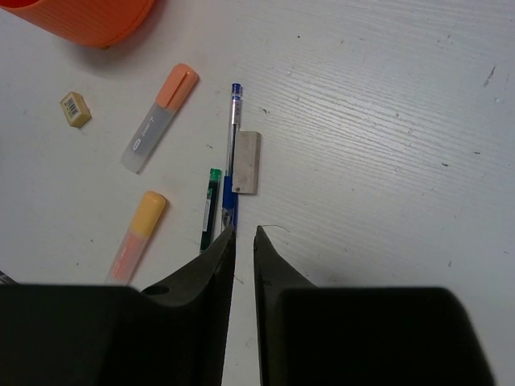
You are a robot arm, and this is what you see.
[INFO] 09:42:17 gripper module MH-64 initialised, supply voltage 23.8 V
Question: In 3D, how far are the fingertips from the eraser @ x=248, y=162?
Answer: Approximately 13.7 centimeters

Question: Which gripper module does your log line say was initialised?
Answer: Module MH-64

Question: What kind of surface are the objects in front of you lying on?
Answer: They are lying on a plain, light grey surface with some marks and scuffs.

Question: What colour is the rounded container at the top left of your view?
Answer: It is a reddish orange.

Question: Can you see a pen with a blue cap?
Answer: Yes, there is one.

